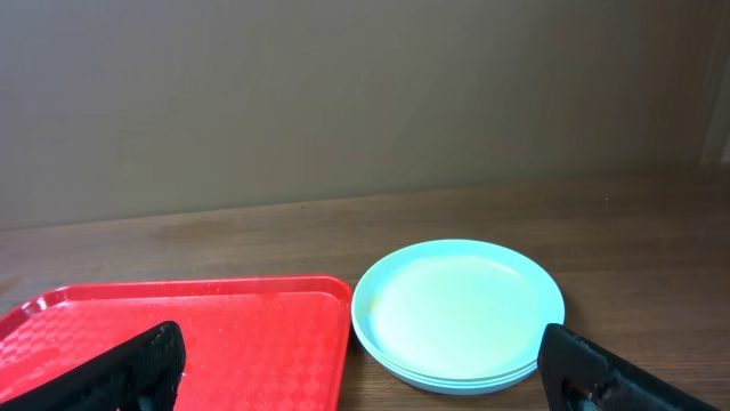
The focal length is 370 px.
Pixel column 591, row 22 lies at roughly 51.4 cm from the camera.
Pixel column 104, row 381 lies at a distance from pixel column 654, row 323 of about 39.3 cm.
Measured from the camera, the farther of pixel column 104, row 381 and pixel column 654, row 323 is pixel column 654, row 323.
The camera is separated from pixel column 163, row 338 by 8.6 cm.
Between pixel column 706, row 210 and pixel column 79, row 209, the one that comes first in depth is pixel column 706, row 210.
